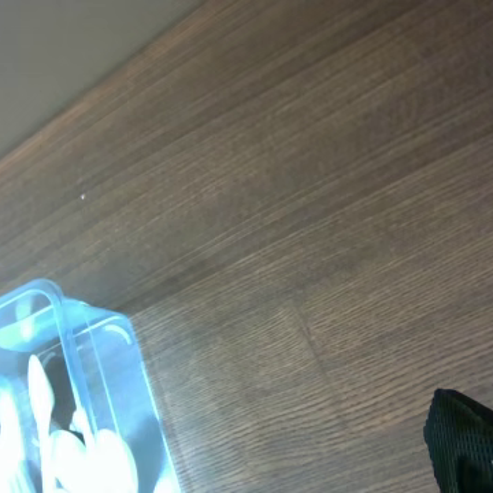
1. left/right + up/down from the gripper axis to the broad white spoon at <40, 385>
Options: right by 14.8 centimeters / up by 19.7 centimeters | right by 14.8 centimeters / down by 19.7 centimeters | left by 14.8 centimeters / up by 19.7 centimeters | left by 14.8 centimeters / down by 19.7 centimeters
left by 14.8 centimeters / down by 19.7 centimeters
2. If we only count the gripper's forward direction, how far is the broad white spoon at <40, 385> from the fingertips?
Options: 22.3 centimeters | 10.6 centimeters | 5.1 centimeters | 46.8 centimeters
22.3 centimeters
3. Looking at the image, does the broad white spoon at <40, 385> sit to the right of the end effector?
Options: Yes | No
No
